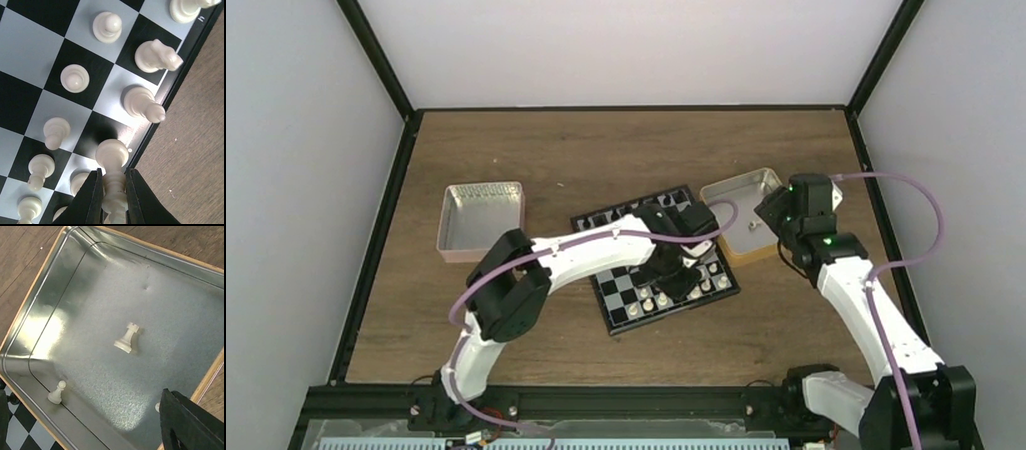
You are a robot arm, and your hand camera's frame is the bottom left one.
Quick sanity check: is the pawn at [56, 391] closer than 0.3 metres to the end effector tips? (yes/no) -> Yes
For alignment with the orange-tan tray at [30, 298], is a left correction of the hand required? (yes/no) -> Yes
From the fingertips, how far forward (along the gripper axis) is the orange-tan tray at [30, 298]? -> 0.174 metres
